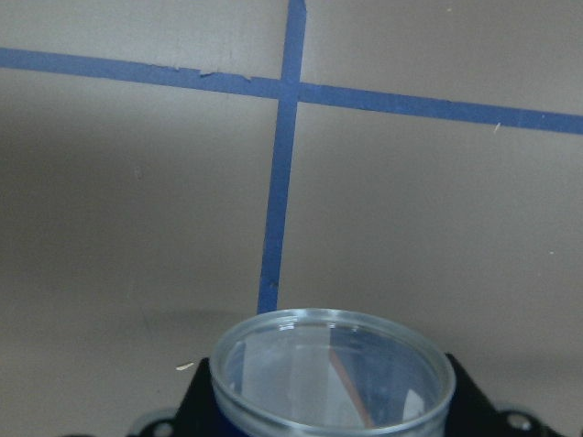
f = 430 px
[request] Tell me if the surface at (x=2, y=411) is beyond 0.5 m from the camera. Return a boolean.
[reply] false
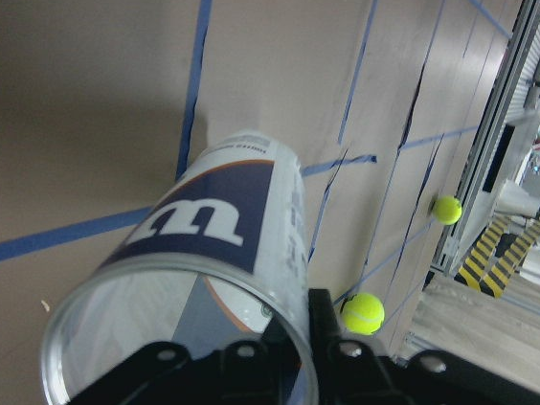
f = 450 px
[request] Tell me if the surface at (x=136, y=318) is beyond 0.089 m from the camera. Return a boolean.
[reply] true
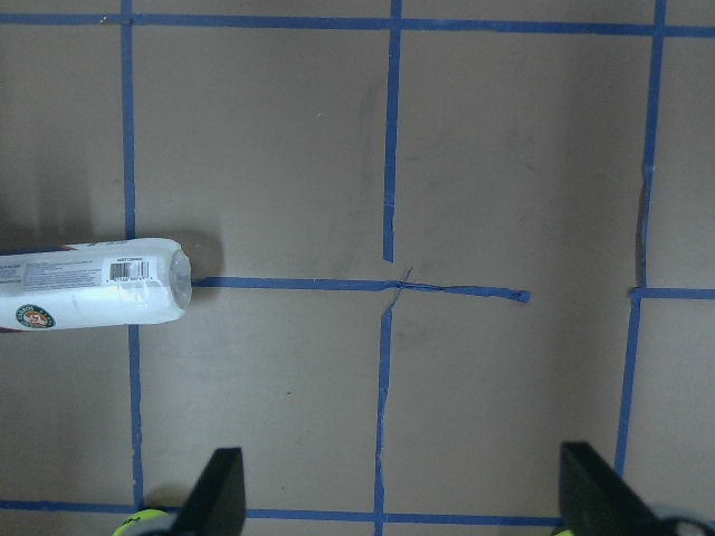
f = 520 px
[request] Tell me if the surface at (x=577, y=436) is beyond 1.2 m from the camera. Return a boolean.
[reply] false
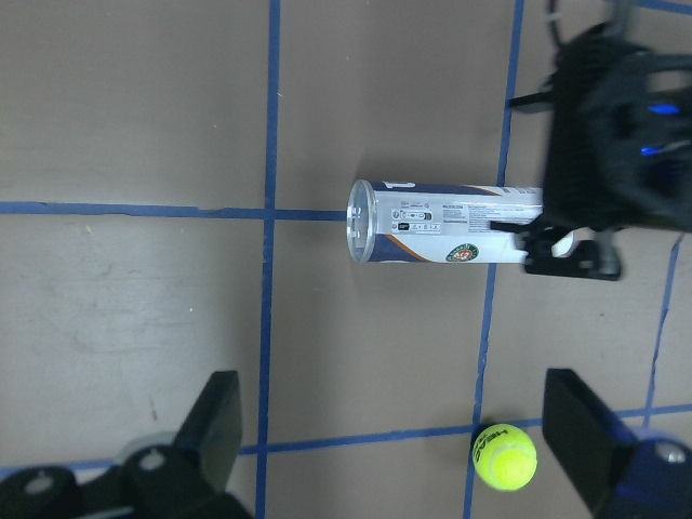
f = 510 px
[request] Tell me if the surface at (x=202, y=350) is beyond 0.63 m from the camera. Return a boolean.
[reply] false
